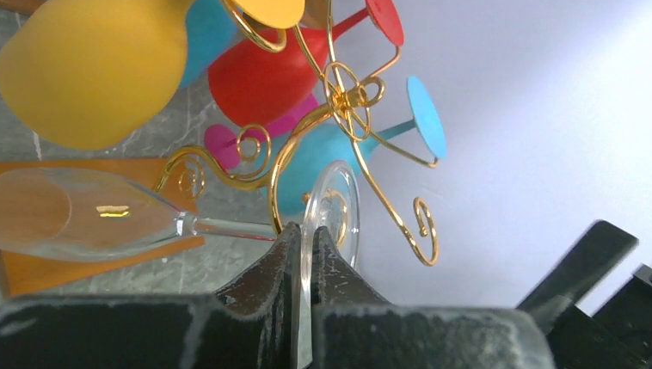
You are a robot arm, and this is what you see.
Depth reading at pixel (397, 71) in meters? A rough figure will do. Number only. 0.85
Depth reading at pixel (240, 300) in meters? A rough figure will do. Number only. 0.07
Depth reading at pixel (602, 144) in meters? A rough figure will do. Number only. 0.65
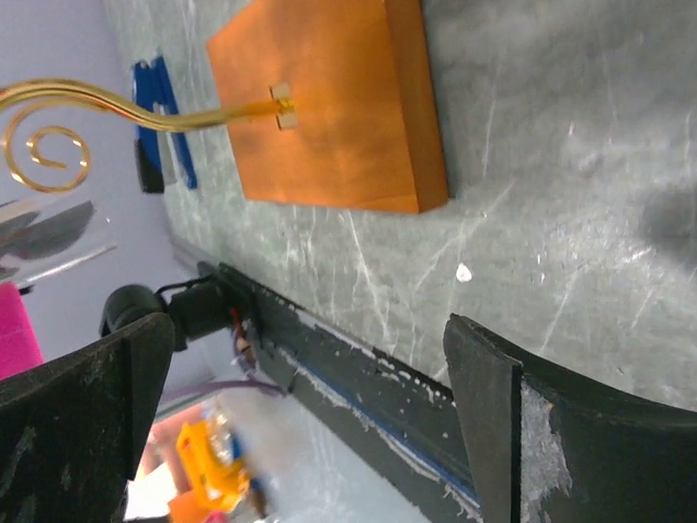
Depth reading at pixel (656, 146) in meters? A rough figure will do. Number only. 0.14
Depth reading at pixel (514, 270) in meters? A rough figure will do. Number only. 0.20
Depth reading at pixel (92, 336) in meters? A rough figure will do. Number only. 0.78
